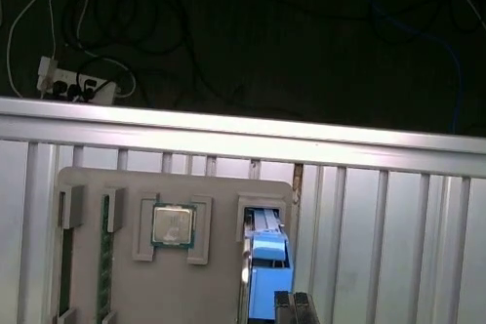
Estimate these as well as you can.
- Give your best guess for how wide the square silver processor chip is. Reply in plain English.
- Roughly 3.4 centimetres.
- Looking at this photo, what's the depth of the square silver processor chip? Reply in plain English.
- The depth is 33.0 centimetres.
